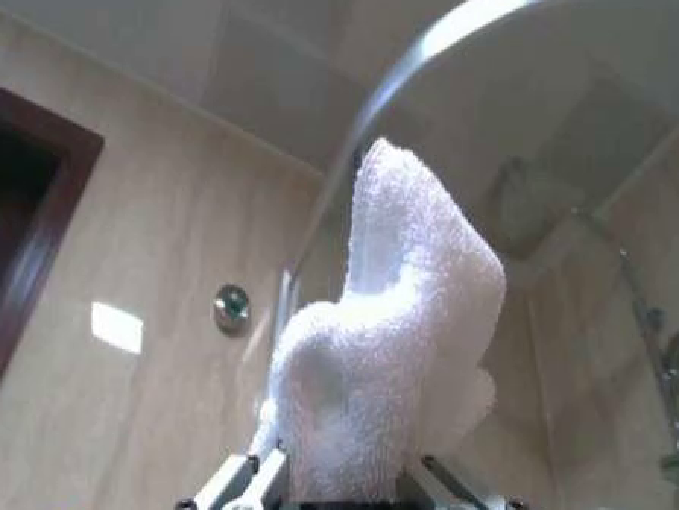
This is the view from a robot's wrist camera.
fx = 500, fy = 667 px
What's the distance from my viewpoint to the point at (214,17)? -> ~1.271 m
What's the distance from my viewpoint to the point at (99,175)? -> ~1.205 m
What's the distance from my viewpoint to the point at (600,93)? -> ~1.278 m
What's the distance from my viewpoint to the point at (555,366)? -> ~1.513 m
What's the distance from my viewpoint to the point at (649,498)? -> ~1.139 m
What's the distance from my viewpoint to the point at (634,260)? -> ~1.350 m
